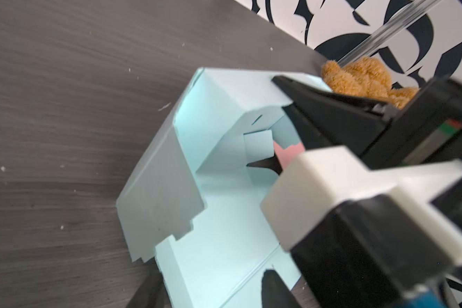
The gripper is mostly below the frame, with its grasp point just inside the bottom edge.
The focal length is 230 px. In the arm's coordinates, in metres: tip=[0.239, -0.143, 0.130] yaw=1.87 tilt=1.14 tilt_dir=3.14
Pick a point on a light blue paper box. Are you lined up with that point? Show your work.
Light blue paper box: at (219, 234)
Spot straight below the gripper: (123, 301)
Offset right in the picture ≈ 0.088 m
Offset up in the picture ≈ 0.059 m
Picture right, in the arm's axes = (cos(yaw), sin(yaw)) = (cos(1.87), sin(1.87)) = (-0.295, 0.956)
Picture up, in the arm's axes = (-sin(yaw), cos(yaw)) = (-0.956, -0.295)
Move = offset right × picture right + offset up × picture up = 0.088 × (-0.295, 0.956) + 0.059 × (-0.956, -0.295) = (-0.082, 0.067) m
New position = tip + move = (0.239, -0.143) + (-0.082, 0.067) = (0.157, -0.076) m
Distance to move = √((-0.082)² + 0.067²) = 0.106 m
Lined up (within 0.02 m)? 0.106 ≥ 0.02, so no
